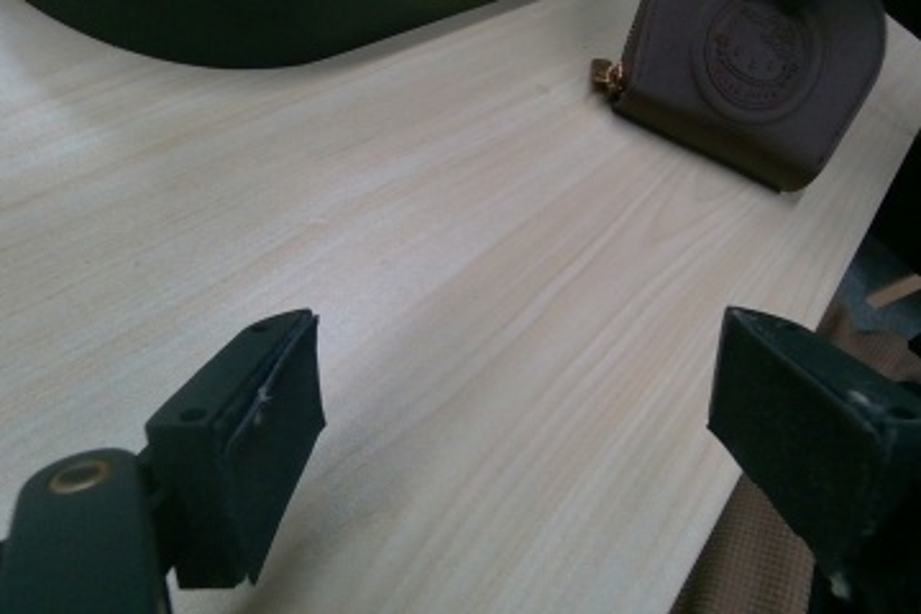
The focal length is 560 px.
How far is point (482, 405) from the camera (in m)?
0.158
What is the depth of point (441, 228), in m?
0.184
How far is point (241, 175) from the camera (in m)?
0.168
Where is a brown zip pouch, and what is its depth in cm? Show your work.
Pixel: (743, 75)
Opposite edges: (607, 95), (865, 95)
Apparent span = 865 − 607 = 258 px
Physical span ≈ 11.8 cm
Distance from the camera = focal length × physical span / apparent span = 560 × 11.8 / 258 = 25.6 cm
